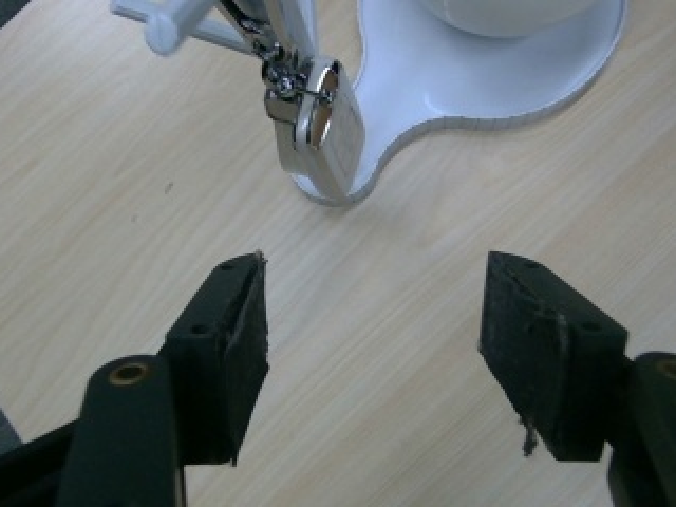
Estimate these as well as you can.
Prompt: From where this photo was taken, how far away is the spot at pixel column 296, row 115?
Options: 18.8 cm | 38.2 cm | 77.6 cm | 157.8 cm
Response: 18.8 cm

Prompt: Estimate the real-world distance between the spot at pixel column 484, row 72 and the spot at pixel column 239, row 39.
Options: 17.6 cm | 10.0 cm | 5.7 cm
Response: 17.6 cm

Prompt: How far apart are the spot at pixel column 552, row 79 and the spot at pixel column 575, row 351 in real space, point to point?
Options: 26.3 cm | 16.6 cm | 41.5 cm
Response: 26.3 cm

Prompt: what depth is the spot at pixel column 575, row 351 at
Options: 6.9 cm | 3.8 cm
Response: 6.9 cm

Prompt: How much distance separates the camera from the spot at pixel column 484, row 72?
Options: 14.5 cm | 28.7 cm | 7.3 cm
Response: 28.7 cm

Prompt: From where the camera sits, does the spot at pixel column 239, row 39 lie nearer than the spot at pixel column 212, row 349?
Options: Yes | No
Response: No

Prompt: Estimate how far from the lens the spot at pixel column 605, row 267 is.
Options: 4.0 cm | 14.4 cm | 7.6 cm | 27.1 cm
Response: 27.1 cm

Prompt: How far does the spot at pixel column 552, row 79 lie from the point of view of this shot?
Options: 16.0 cm | 28.0 cm
Response: 28.0 cm

